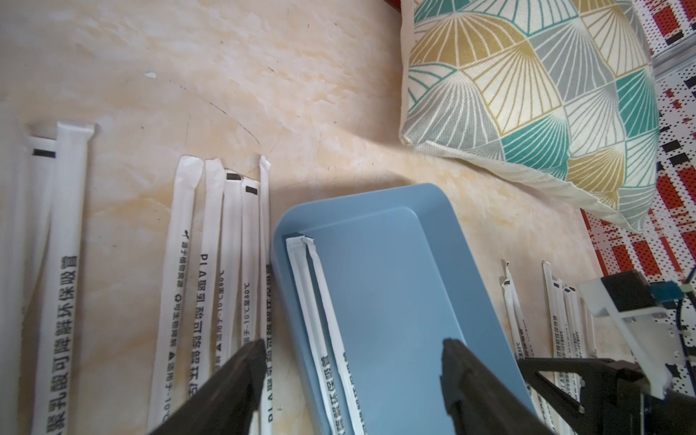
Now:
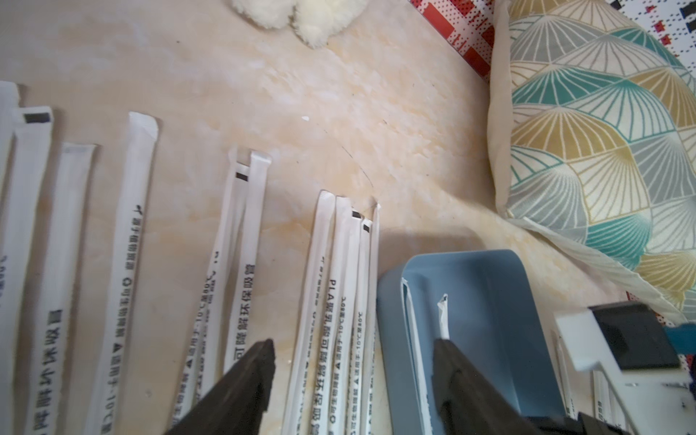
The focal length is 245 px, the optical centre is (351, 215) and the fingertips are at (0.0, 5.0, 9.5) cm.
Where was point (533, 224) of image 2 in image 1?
[443, 149]
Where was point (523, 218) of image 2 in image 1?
[426, 143]
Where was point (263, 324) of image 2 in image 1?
[105, 322]
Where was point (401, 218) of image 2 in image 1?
[301, 172]
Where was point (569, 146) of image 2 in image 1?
[463, 52]
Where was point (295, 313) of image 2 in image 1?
[155, 301]
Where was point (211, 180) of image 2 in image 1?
out of view
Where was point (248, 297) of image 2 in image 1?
[67, 295]
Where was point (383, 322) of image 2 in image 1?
[279, 288]
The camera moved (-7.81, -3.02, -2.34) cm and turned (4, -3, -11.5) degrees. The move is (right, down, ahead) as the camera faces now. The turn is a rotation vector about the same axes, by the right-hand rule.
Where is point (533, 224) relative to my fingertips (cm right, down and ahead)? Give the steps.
Match in image 1: (443, 149)
Lens distortion: small
Corrected for the turn = (443, 149) rotated by (-4, 3, 11.5) degrees = (466, 187)
Shift in x = 466 − 533 = -67 px
Pixels from centre = 466 − 351 = 115 px
Depth = (focal length × move right − pixels from centre × move ahead) ÷ shift = (245 × (-7.81) − 115 × (-2.34)) ÷ (-67) = (-1913.45 − (-269.1)) ÷ (-67) = -1644.35 ÷ (-67) = 24.5 cm
Right of the camera = (x − centre x) × depth ÷ focal length = (533 − 351) × 24.5 ÷ 245 = 18.2 cm
Down from the camera = (y − centre y) × depth ÷ focal length = (224 − 215) × 24.5 ÷ 245 = 0.9 cm
Offset = (right, down, depth) − fingertips = (18.2, 0.9, 24.5) − (0.0, 5.0, 9.5) = (18.2, -4.1, 15.0) cm
Would closing now pinch that exact spot? no
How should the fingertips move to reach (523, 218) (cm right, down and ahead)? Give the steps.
Match in image 1: (426, 143)
Lens distortion: small
Corrected for the turn = (426, 143) rotated by (-4, 3, 11.5) degrees = (450, 178)
Shift in x = 450 − 523 = -73 px
Pixels from centre = 450 − 351 = 99 px
Depth = (focal length × move right − pixels from centre × move ahead) ÷ shift = (245 × (-7.81) − 99 × (-2.34)) ÷ (-73) = (-1913.45 − (-231.66)) ÷ (-73) = -1681.79 ÷ (-73) = 23.0 cm
Right of the camera = (x − centre x) × depth ÷ focal length = (523 − 351) × 23.0 ÷ 245 = 16.1 cm
Down from the camera = (y − centre y) × depth ÷ focal length = (218 − 215) × 23.0 ÷ 245 = 0.3 cm
Offset = (right, down, depth) − fingertips = (16.1, 0.3, 23.0) − (0.0, 5.0, 9.5) = (16.1, -4.7, 13.5) cm
Would closing now pinch that exact spot? no
